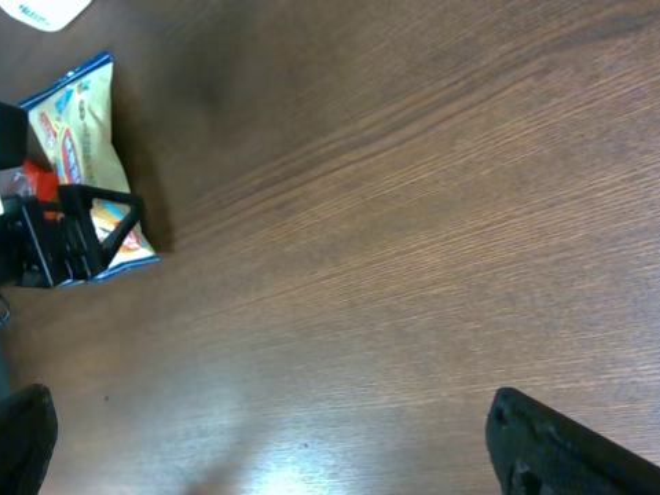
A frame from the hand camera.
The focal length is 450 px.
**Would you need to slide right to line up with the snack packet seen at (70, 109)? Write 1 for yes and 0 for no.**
0

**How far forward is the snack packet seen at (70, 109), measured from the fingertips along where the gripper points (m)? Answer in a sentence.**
Moving straight along its axis, the tool tip reaches the level of the snack packet seen at (70, 109) after 0.393 meters.

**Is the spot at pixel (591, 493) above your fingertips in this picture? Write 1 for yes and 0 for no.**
0.

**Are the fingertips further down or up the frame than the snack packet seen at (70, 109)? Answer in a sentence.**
In the frame, the fingertips appear further down.

